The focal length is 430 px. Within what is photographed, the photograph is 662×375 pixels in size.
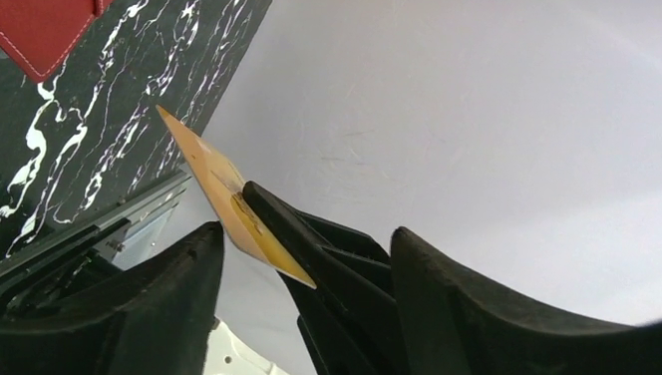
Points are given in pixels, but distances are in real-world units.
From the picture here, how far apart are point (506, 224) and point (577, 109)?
19.1 cm

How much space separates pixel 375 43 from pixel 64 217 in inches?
17.74

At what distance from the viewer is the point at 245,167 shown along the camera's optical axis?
26.52 inches

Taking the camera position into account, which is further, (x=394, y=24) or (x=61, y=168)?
(x=394, y=24)

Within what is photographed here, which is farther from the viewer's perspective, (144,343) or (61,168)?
(61,168)

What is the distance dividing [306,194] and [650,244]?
0.51 metres

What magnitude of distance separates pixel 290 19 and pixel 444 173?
0.32 m

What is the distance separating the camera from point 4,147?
0.23 metres

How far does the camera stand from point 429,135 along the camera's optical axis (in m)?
0.64

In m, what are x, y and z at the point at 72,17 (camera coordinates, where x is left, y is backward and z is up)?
(0.107, -0.171, 0.070)

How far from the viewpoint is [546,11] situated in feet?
1.93

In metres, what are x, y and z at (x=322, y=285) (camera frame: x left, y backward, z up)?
(0.003, -0.170, -0.038)

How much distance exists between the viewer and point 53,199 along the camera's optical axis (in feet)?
1.04

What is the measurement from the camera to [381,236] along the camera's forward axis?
0.68m

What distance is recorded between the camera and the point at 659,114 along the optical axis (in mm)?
606

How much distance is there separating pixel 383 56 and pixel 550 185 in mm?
309

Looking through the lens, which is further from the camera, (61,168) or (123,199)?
(123,199)

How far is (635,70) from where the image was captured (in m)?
0.60

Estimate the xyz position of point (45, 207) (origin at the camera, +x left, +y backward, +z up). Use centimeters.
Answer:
(21.6, -31.4, -1.6)

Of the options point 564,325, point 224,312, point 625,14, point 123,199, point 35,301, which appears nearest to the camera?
point 564,325

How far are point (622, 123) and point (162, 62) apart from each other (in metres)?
0.61

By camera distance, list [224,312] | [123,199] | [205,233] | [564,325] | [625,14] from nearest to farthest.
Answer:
[564,325]
[205,233]
[123,199]
[625,14]
[224,312]

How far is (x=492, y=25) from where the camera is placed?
1.959 ft
